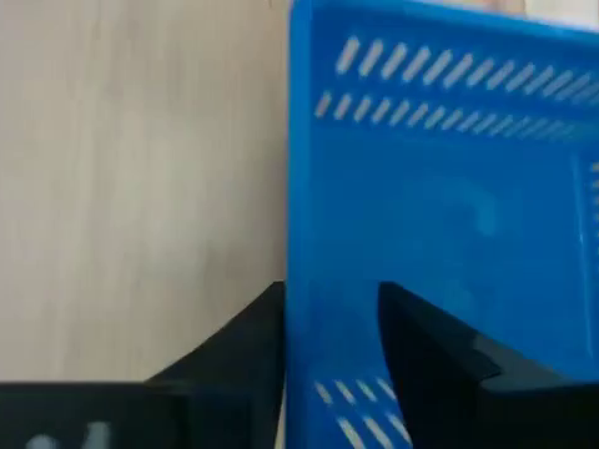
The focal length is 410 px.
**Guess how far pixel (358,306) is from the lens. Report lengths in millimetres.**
Roughly 146 mm.

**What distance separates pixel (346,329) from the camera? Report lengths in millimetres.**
Roughly 144 mm.

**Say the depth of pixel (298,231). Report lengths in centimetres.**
Roughly 8.4 cm.

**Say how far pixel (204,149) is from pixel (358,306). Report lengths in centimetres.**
Roughly 7.9 cm.

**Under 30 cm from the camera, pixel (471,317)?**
Yes.

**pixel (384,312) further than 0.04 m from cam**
Yes.

